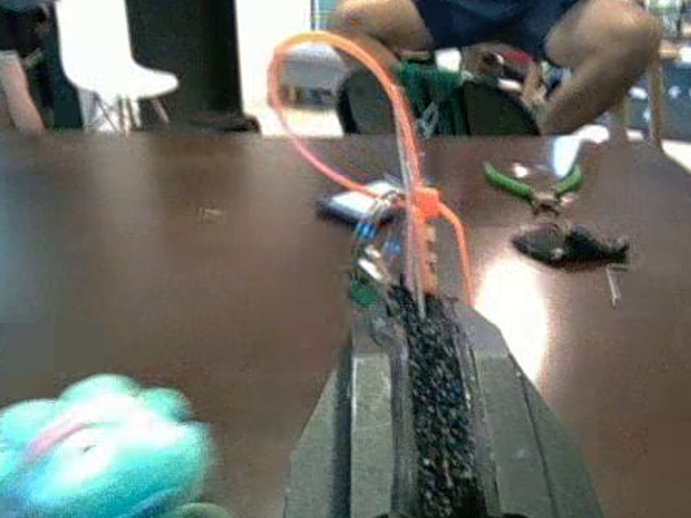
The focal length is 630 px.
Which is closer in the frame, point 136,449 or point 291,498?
point 291,498

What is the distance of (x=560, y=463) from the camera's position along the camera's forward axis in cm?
7.7

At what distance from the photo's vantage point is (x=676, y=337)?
337 millimetres

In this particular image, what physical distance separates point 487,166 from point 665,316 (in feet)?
0.84

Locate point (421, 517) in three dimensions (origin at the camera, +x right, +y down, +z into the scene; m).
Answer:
(0.008, 0.029, 0.070)

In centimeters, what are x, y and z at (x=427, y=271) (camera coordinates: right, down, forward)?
(1.5, 0.2, 11.1)

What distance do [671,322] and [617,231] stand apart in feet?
0.40

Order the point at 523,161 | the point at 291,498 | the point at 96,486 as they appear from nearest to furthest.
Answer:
the point at 291,498, the point at 96,486, the point at 523,161

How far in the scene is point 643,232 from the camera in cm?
45.3

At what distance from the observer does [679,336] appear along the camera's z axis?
338 millimetres

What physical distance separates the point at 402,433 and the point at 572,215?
0.44 metres

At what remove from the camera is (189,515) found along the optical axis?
21.8 centimetres

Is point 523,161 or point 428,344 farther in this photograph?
point 523,161

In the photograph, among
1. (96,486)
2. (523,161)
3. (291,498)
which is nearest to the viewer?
(291,498)

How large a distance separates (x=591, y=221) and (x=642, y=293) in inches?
4.12

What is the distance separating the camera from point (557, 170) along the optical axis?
1.869 ft

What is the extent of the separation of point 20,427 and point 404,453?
179mm

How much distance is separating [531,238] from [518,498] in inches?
14.89

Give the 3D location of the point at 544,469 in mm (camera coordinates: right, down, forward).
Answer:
(24, 25, 75)

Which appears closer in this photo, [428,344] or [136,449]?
[428,344]

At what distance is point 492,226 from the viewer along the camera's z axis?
46.7 centimetres

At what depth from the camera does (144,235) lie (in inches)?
17.91

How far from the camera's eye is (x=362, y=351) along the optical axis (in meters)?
0.09
